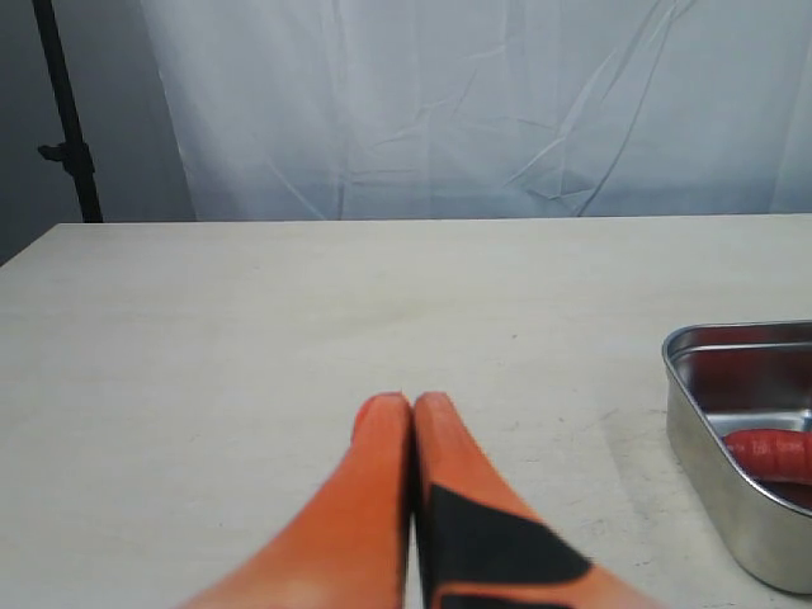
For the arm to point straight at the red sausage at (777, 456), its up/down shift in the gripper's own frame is 14.1 centimetres down.
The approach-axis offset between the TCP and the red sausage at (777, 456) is 18.7 centimetres.
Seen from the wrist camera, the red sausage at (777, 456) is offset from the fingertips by 20.2 centimetres to the right.
